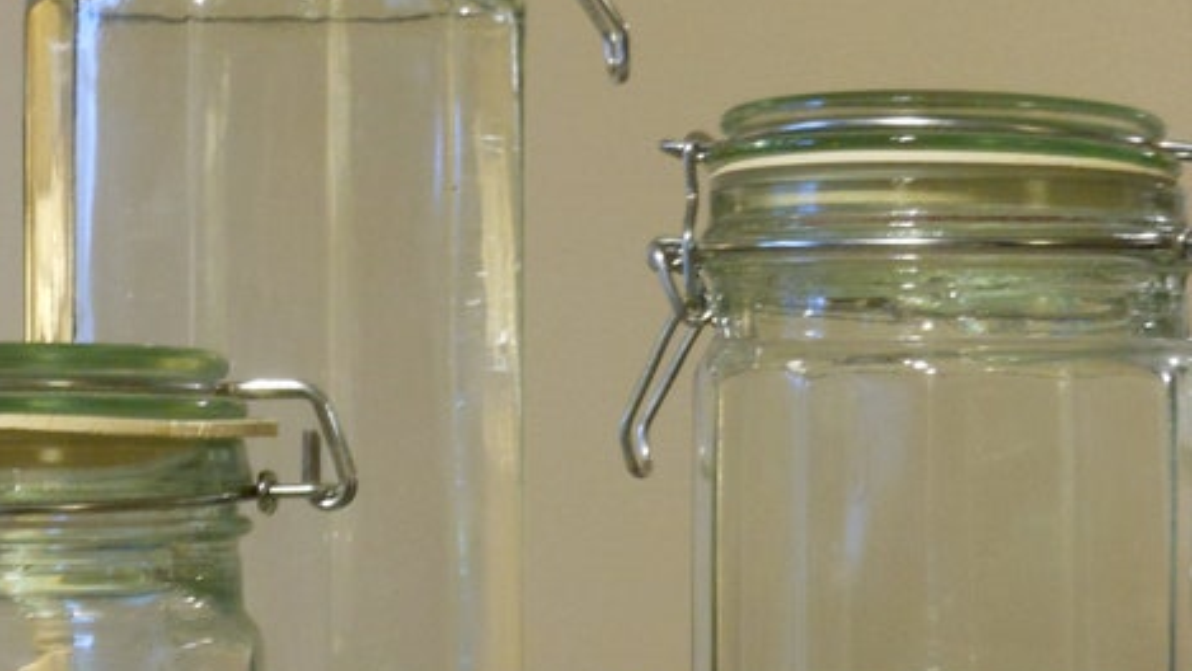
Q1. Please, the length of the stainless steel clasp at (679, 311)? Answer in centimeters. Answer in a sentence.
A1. The length of the stainless steel clasp at (679, 311) is about 7.2 cm.

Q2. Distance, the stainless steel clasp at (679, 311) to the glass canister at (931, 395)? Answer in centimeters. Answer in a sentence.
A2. The vector from the stainless steel clasp at (679, 311) to the glass canister at (931, 395) has a length of 5.8 cm.

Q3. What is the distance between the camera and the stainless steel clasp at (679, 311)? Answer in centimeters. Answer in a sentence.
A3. The stainless steel clasp at (679, 311) appears at a camera distance of 90.7 cm.

